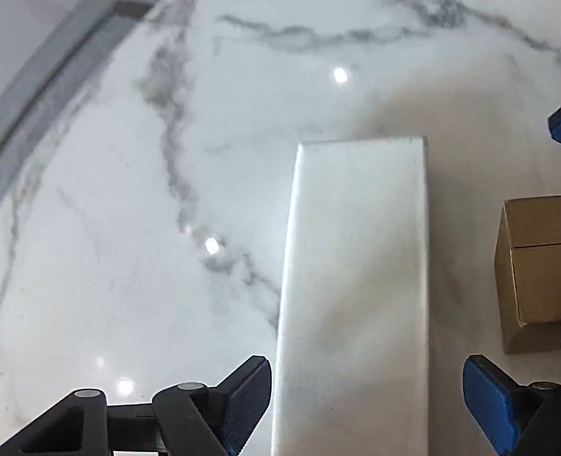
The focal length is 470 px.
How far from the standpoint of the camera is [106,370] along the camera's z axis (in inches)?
9.94

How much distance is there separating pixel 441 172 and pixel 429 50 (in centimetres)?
8.8

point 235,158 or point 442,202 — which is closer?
point 442,202

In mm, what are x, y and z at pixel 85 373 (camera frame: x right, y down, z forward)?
(-119, 83, 257)

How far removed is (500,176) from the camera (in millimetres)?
213

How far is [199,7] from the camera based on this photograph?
36.3 centimetres

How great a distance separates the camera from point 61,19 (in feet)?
4.468

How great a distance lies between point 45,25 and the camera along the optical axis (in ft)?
4.366

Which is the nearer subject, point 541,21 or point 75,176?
point 541,21

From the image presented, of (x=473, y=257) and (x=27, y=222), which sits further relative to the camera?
(x=27, y=222)

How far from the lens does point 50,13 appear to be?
4.337 ft

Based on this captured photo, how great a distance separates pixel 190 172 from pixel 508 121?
186 millimetres

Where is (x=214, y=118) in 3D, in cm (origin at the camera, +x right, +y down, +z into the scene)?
(-4.3, -7.0, 29.8)

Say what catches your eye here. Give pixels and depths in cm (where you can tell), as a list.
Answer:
- long white box [356,298]
- marble table [114,208]: 29.9 cm

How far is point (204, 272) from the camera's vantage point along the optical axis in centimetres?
25.2

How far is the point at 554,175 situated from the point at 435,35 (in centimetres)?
11.9

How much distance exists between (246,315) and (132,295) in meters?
0.077

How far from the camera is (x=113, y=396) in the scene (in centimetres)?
24.4
